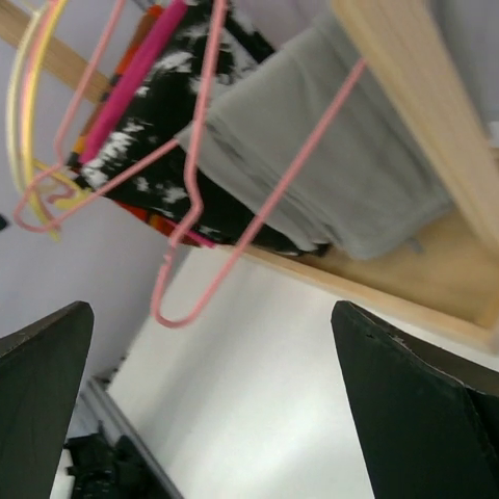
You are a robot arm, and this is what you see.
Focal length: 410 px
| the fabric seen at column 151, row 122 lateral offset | 6.6 cm to the left |
